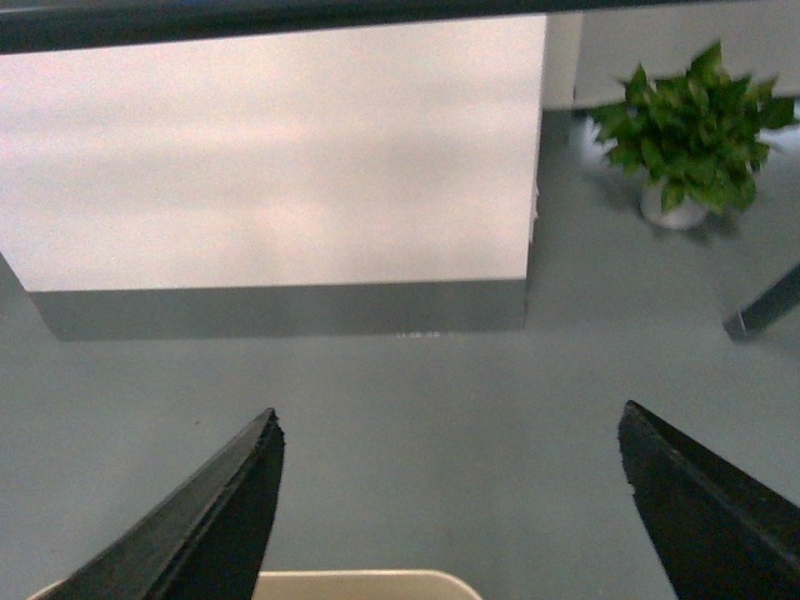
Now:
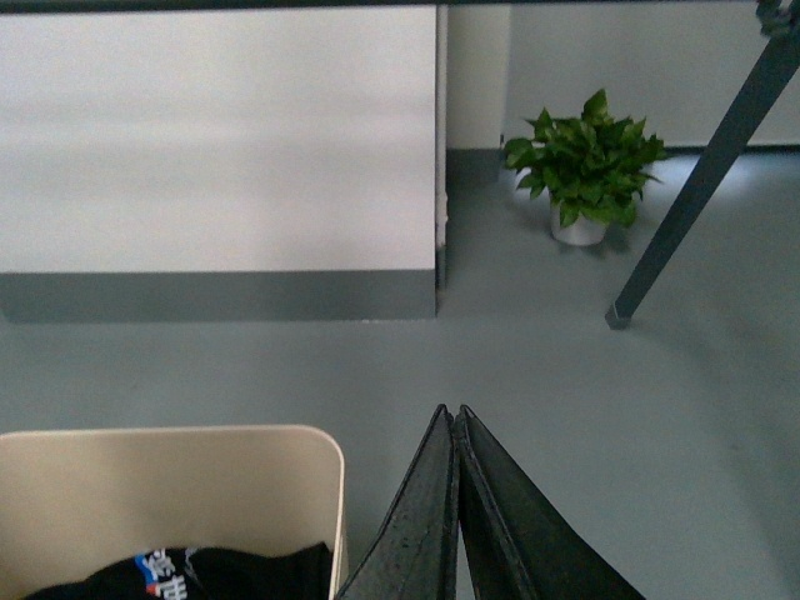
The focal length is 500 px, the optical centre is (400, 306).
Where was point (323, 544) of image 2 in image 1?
out of view
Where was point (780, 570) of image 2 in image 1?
out of view
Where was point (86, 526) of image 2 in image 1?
out of view
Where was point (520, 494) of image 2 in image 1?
on the gripper
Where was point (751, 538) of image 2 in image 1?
out of view
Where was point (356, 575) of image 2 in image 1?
on the gripper
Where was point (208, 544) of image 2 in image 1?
out of view
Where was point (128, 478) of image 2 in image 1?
out of view
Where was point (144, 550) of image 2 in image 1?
out of view
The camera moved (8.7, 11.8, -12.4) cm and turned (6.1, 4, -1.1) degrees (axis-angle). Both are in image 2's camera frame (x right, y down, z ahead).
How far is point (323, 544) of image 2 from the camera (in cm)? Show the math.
Same point in image 1: out of view, so can't triangulate
Depth ≈ 51.8 cm
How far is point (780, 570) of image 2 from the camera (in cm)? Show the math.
Same point in image 1: out of view, so can't triangulate
Depth ≈ 60.3 cm
